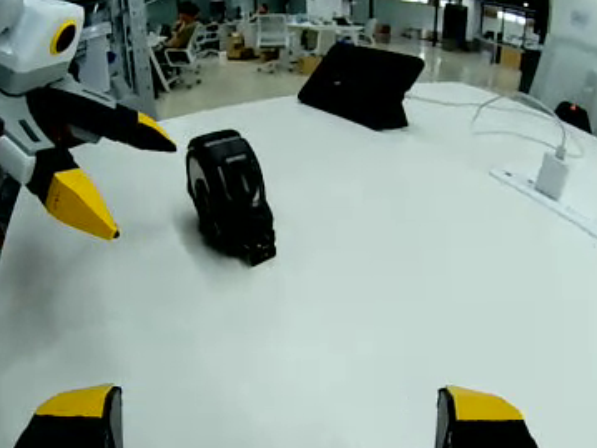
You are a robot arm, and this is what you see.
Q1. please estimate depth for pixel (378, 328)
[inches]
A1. 8.7 inches

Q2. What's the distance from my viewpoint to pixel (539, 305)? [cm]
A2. 23.0 centimetres

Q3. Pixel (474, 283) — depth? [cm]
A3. 25.4 centimetres

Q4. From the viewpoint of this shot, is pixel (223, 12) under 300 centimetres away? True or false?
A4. false

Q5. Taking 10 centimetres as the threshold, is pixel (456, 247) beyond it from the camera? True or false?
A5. true

